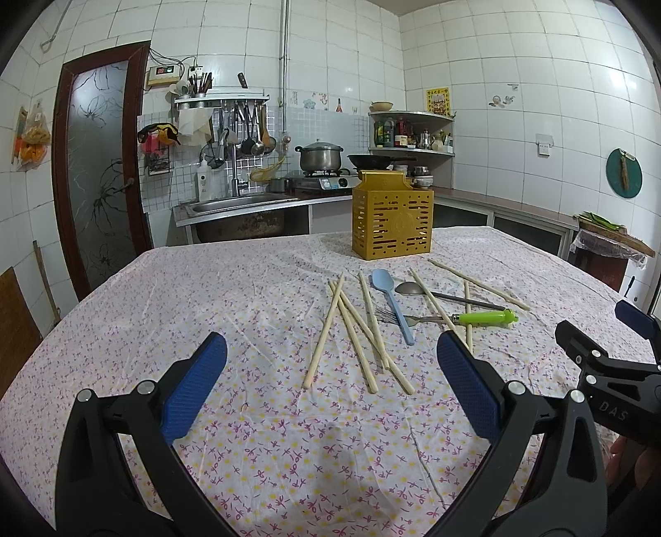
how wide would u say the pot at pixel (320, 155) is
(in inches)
Something like 9.4 inches.
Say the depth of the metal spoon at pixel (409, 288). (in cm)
Estimated at 36.4 centimeters.
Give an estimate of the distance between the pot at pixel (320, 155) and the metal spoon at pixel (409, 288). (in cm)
I'd say 120.8 centimeters.
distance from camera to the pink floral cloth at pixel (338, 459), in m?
The camera is 0.136 meters from the pink floral cloth at pixel (338, 459).
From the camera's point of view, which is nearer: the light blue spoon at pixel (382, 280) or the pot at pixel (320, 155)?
Should be the light blue spoon.
